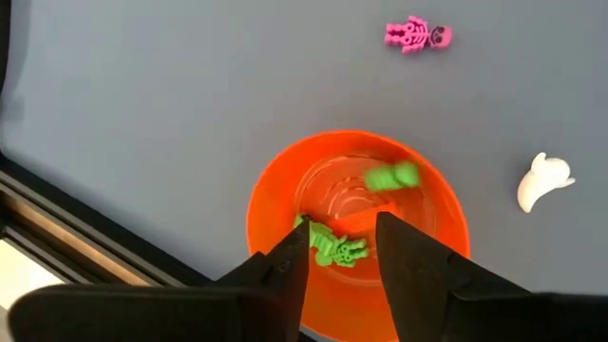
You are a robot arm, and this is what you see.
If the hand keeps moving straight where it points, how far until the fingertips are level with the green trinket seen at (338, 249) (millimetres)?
about 70 mm
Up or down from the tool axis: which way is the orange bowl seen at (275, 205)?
down
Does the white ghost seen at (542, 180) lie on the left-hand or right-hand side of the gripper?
right
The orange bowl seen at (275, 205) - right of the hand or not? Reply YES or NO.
NO
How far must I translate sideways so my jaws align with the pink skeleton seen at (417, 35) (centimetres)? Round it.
right by 5 cm
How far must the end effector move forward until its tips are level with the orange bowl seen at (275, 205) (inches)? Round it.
about 3 in
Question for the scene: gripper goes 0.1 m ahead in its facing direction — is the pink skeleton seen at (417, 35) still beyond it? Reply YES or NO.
NO
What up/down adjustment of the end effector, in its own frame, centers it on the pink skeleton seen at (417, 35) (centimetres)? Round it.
up by 7 cm
